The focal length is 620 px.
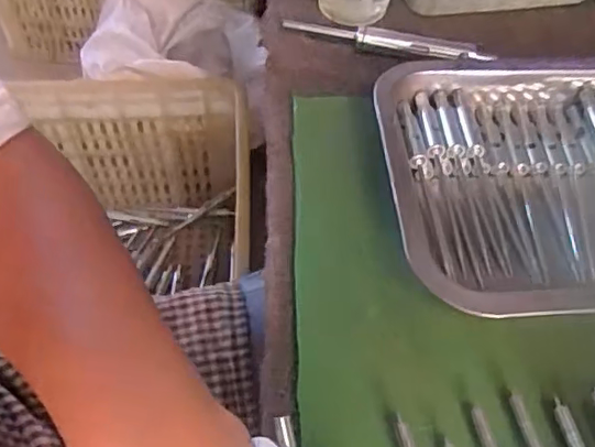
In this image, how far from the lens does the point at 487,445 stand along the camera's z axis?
29.3 centimetres

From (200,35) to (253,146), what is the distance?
0.256 meters

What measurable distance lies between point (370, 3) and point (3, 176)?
326 mm

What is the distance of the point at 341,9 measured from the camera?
0.516m

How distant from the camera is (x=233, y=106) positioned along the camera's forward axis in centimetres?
90.5

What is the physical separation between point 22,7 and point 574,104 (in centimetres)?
120.4

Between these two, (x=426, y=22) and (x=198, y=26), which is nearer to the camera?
(x=426, y=22)

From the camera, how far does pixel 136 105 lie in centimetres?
88.4

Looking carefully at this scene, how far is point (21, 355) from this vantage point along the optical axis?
266 millimetres

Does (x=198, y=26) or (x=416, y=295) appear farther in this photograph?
(x=198, y=26)

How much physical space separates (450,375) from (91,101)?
721 mm

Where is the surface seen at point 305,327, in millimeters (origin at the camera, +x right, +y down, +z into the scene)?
(4, 55, 330)

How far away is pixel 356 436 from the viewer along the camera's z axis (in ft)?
0.973

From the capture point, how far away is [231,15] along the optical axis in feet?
3.534

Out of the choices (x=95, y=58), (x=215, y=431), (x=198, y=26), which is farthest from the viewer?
(x=198, y=26)

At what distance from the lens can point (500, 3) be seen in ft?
1.674

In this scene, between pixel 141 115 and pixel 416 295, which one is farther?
pixel 141 115

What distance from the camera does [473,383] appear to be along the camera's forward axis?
0.309 metres

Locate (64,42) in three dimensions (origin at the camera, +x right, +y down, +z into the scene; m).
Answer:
(-0.487, -0.378, 1.304)

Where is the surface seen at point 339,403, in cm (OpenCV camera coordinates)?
(2.0, 8.8, 30.5)

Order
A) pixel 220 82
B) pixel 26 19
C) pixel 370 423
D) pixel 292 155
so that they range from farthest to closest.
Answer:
pixel 26 19
pixel 220 82
pixel 292 155
pixel 370 423

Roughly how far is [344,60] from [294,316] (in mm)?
219

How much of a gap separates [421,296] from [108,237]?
162 mm
